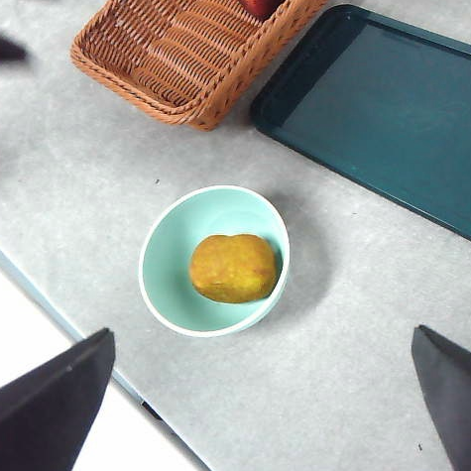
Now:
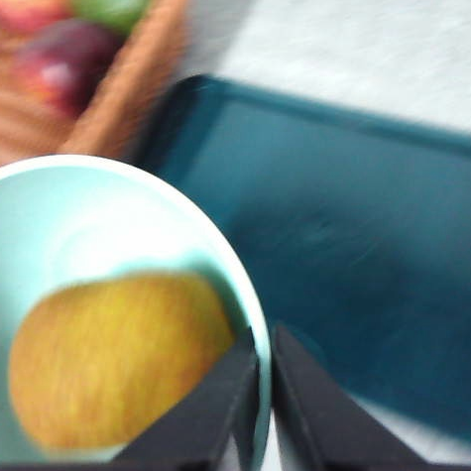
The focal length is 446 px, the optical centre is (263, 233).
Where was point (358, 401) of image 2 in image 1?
[408, 204]
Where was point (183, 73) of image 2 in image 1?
[337, 4]
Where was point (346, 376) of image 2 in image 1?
[404, 190]
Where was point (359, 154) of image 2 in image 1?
[447, 66]
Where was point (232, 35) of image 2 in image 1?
out of view
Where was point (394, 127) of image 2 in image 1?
out of view
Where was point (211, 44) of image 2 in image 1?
out of view
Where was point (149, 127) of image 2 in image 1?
[307, 34]
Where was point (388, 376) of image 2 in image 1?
[431, 194]
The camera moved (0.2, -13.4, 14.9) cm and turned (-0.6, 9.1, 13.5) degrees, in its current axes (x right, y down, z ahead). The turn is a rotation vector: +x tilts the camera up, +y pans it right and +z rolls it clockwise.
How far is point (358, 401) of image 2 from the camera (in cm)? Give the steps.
Same point in image 1: (408, 204)
Lens distortion: small
With the camera's turn undone = (408, 204) rotated by (0.6, -9.1, -13.5) degrees = (323, 177)
Disparity in y = 177 − 401 = -224 px
Pixels from centre = 177 − 233 = -56 px
Depth = (focal length × move down − pixels from centre × move ahead) / disparity = (446 × (-13.4) − (-56) × 14.9) / (-224) = (-5976.4 − (-834.4)) / (-224) = -5142 / (-224) = 23.0 cm
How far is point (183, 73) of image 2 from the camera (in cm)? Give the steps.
Same point in image 1: (337, 4)
Lens distortion: small
With the camera's turn undone = (337, 4) rotated by (0.6, -9.1, -13.5) degrees = (210, -4)
Disparity in y = -4 − 73 = -77 px
Pixels from centre = -4 − 233 = -237 px
Depth = (focal length × move down − pixels from centre × move ahead) / disparity = (446 × (-13.4) − (-237) × 14.9) / (-77) = (-5976.4 − (-3531.3)) / (-77) = -2445.1 / (-77) = 31.8 cm
